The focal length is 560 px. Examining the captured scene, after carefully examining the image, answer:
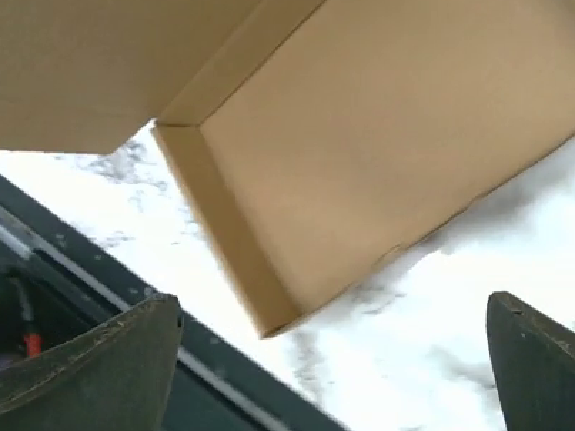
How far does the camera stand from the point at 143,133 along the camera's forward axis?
1.209ft

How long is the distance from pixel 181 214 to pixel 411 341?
16.4cm

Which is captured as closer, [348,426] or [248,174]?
[348,426]

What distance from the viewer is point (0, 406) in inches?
3.27

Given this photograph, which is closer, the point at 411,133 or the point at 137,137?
the point at 411,133

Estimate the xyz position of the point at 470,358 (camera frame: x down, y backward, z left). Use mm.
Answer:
(65, -246, -83)

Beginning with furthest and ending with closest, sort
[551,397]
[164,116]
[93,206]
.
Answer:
[93,206], [164,116], [551,397]

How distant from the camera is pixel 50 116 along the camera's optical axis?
26.2 centimetres

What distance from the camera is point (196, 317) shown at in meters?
0.35

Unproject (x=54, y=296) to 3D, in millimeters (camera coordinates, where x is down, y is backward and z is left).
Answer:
(59, -428, 168)

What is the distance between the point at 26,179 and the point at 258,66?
235 millimetres

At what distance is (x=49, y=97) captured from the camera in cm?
24.9

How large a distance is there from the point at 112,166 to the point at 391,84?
0.683 feet

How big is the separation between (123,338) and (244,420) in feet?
0.77

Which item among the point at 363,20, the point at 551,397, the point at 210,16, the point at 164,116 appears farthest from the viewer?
the point at 164,116

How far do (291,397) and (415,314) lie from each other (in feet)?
0.30

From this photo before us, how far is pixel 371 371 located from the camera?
0.908 feet

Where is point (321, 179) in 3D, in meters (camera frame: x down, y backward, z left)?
(-0.019, -0.290, -0.018)

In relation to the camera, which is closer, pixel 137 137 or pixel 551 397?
pixel 551 397

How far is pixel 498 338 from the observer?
131mm

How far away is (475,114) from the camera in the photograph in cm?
24.1

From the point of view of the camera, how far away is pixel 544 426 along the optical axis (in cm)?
9.9

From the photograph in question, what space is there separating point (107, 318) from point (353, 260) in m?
0.20
